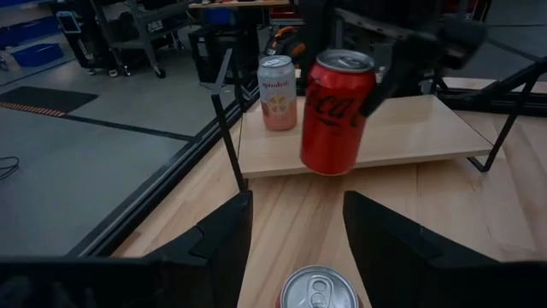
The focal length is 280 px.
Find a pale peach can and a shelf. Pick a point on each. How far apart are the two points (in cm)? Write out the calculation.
Pale peach can: at (277, 92), depth ~ 47.0 cm
Shelf: at (385, 133), depth ~ 48.3 cm
Offset in the image plane ~ 20.2 cm
Depth offset = 48.3 - 47.0 = 1.3 cm
Distance = sqrt(offset in the image plane**2 + depth offset**2) = sqrt(20.2**2 + 1.3**2) = 20.2 cm
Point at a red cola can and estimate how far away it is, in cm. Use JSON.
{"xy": [336, 111], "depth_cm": 26.3}
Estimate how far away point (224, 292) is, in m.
0.07
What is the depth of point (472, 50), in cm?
21.6
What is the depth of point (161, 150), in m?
2.21
